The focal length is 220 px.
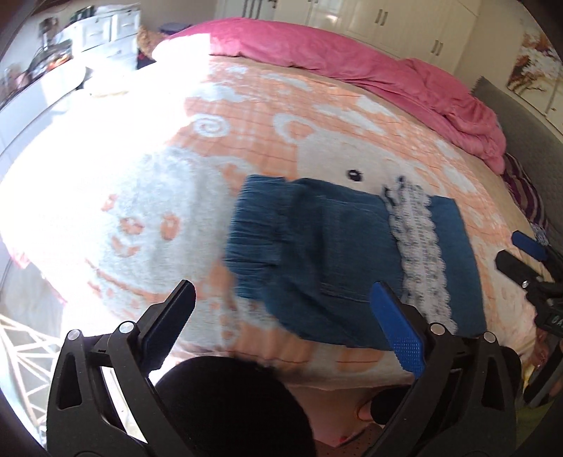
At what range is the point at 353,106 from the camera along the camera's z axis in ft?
1.646

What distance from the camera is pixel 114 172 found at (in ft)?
0.691

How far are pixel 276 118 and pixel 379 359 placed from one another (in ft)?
1.272

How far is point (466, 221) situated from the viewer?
0.320 m

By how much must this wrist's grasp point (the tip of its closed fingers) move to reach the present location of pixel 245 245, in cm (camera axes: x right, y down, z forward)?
(-2.4, -2.0, 1.8)

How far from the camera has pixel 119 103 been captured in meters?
0.307

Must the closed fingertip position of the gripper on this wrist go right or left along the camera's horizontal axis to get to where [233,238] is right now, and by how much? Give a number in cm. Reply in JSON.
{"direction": "left", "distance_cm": 3.3}

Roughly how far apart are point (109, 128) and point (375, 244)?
44.2 centimetres

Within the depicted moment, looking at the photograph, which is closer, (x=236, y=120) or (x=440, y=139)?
(x=236, y=120)

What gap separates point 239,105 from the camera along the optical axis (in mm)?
360

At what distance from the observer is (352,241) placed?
0.190m

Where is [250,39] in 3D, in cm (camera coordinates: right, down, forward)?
(-11.5, -69.9, 59.1)

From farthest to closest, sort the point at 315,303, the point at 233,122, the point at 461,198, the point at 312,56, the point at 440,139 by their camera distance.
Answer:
the point at 312,56, the point at 440,139, the point at 461,198, the point at 233,122, the point at 315,303

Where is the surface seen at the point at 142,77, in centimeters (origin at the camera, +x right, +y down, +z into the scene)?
(-38.1, -40.4, 40.0)

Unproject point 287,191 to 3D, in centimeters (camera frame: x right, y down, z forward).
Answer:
(0.6, -2.8, 18.2)

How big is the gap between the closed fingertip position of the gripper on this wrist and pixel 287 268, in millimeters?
15

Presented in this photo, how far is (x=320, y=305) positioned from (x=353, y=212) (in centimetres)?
10.9

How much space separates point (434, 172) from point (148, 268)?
0.551 metres

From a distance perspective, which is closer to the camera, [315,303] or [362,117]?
[315,303]

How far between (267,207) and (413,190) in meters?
0.207

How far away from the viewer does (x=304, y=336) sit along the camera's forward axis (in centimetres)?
15.5

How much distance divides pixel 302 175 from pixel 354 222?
0.104 metres

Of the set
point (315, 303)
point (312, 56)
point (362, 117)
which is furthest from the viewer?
point (312, 56)

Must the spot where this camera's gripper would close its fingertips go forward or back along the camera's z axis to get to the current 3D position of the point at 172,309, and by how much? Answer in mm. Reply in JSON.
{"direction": "back", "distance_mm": 49}

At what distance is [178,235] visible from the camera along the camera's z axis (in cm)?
19.0

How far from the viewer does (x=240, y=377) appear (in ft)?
0.448

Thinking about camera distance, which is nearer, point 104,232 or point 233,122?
point 104,232
